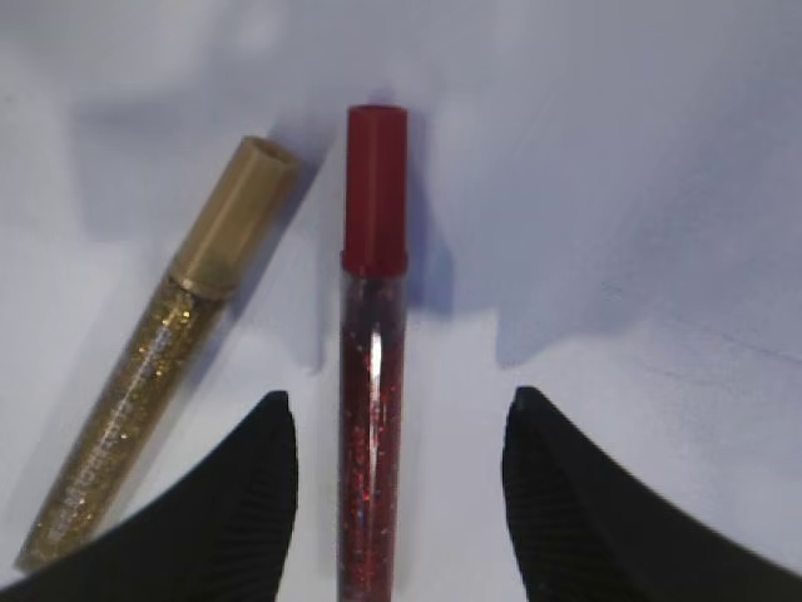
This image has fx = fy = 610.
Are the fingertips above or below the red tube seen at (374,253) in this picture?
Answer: In the picture, the fingertips are below the red tube seen at (374,253).
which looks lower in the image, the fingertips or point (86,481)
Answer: Point (86,481) is lower in the image.
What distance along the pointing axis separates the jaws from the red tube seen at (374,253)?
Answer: 1 centimeter along the approach axis.
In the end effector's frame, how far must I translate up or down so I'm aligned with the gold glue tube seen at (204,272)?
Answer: It's 2.3 centimeters up.
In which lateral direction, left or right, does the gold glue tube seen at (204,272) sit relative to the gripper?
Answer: Left!
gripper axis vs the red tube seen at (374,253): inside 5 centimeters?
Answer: yes
